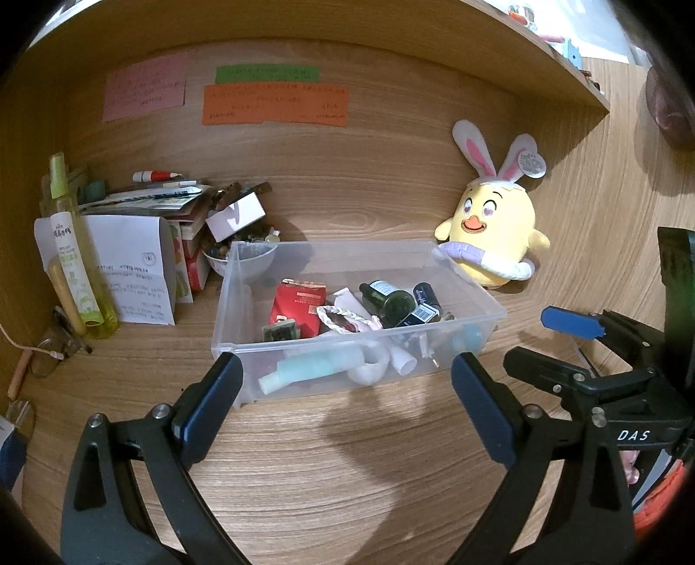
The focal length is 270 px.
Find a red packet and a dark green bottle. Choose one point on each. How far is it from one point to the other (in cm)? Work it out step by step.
Red packet: at (298, 299), depth ≈ 29.0 cm
Dark green bottle: at (382, 299), depth ≈ 27.3 cm
Difference across the image ≈ 9.0 cm
Depth difference = 29.0 - 27.3 = 1.7 cm
Distance = √(difference across the image² + depth difference²) = √(9.0² + 1.7²) = 9.2 cm
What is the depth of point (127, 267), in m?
0.218
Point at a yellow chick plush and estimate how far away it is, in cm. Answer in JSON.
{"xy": [491, 232], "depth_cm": 34.4}
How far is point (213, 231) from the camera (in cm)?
30.0
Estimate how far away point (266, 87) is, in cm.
28.4
